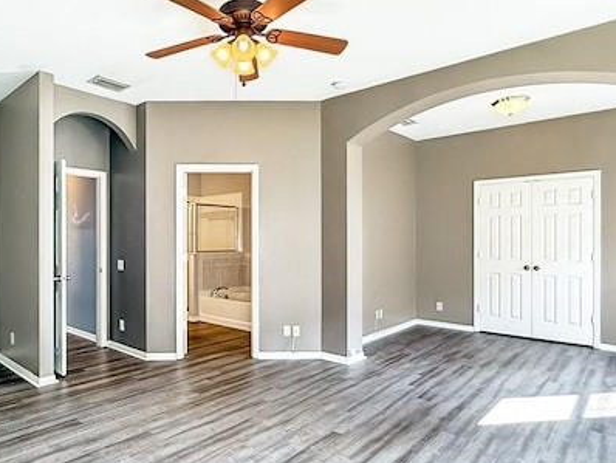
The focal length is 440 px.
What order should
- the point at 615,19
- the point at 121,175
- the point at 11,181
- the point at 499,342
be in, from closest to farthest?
the point at 615,19, the point at 11,181, the point at 121,175, the point at 499,342

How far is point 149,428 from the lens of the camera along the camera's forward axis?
296cm

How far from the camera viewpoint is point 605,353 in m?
5.57

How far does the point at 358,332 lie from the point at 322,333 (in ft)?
1.30

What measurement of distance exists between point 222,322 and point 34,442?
167 inches

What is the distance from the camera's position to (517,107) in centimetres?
495

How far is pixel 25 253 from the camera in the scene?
392 cm

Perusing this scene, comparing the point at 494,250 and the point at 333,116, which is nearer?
the point at 333,116

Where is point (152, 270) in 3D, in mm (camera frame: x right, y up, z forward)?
(-1759, -438, 4681)

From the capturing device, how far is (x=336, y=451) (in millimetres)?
2797

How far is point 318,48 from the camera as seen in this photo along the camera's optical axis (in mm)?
2740

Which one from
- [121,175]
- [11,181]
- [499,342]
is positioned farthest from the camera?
[499,342]

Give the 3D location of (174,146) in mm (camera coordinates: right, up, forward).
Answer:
(-1520, 949, 4764)

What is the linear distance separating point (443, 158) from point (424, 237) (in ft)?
4.05

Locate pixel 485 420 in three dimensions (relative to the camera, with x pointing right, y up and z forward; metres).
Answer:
(1.30, -1.43, 3.43)

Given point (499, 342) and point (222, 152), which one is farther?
point (499, 342)

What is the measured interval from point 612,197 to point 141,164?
557cm

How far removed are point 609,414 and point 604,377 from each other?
1.14 metres

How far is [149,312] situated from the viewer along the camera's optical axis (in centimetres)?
468

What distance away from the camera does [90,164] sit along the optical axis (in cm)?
510

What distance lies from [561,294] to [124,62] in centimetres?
581

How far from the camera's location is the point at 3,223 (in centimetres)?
438

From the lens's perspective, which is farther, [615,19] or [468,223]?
[468,223]
